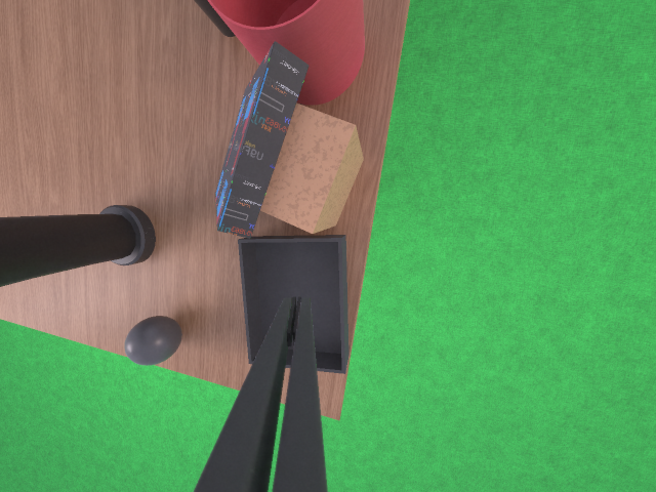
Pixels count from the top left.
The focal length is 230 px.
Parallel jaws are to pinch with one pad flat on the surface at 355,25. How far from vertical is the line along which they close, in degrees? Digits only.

89

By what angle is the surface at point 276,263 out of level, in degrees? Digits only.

0

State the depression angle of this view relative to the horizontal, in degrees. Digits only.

76

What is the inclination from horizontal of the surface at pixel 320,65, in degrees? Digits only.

89

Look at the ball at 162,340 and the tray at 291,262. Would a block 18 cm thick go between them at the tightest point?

no

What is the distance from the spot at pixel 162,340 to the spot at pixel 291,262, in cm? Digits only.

21

